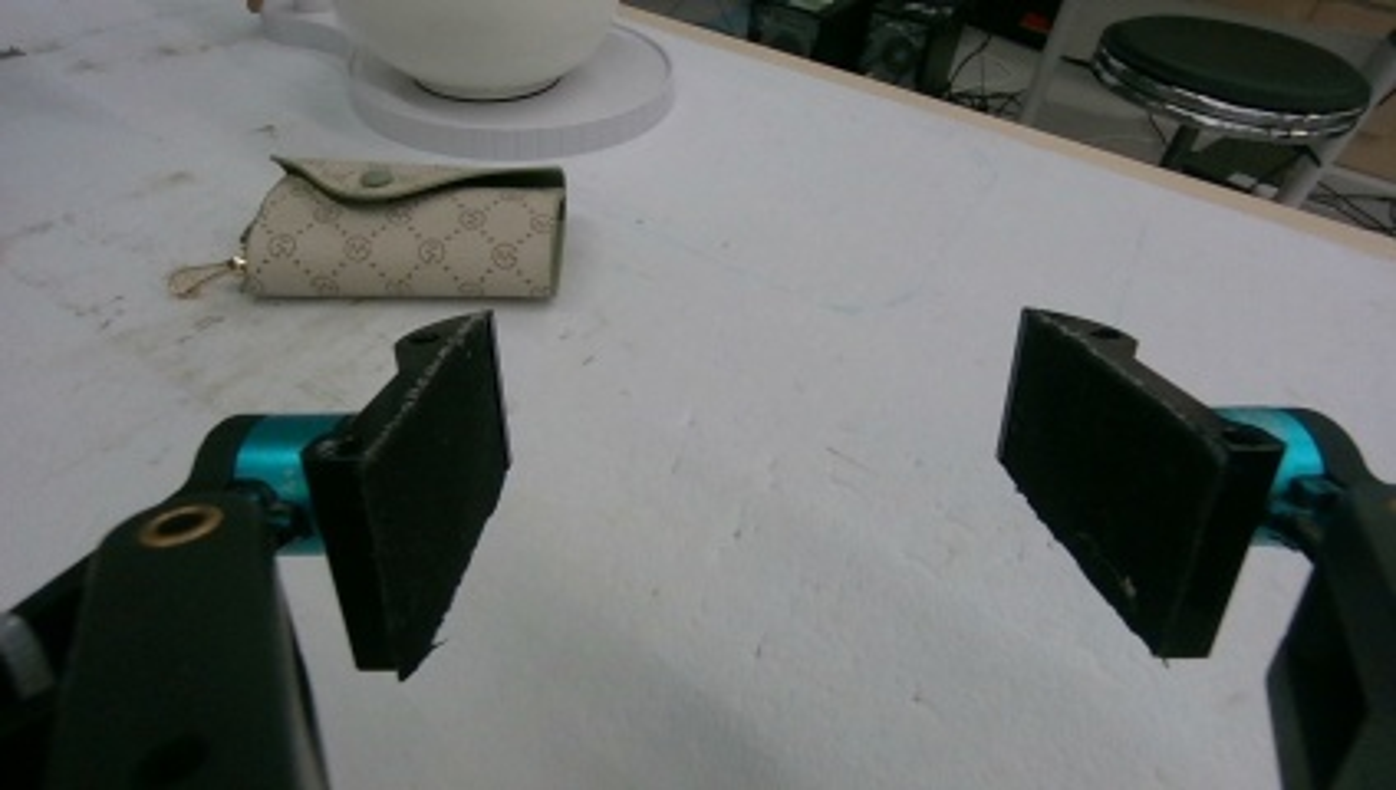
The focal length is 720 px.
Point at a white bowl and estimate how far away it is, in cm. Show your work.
Location: (485, 51)
Edges: (367, 49), (597, 49)
Size in the image = 597 − 367 = 230 px
True size ≈ 10.3 cm
Distance from the camera = focal length × true size / size in the image = 720 × 10.3 / 230 = 32.2 cm
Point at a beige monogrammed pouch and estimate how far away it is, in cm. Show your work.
Location: (370, 228)
Edges: (252, 226), (561, 230)
Size in the image = √((561 − 252)² + (230 − 226)²) = 309 px
True size ≈ 10.0 cm
Distance from the camera = focal length × true size / size in the image = 720 × 10.0 / 309 = 23.3 cm
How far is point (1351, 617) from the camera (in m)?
0.061
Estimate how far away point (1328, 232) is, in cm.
32.5
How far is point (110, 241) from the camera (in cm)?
26.2
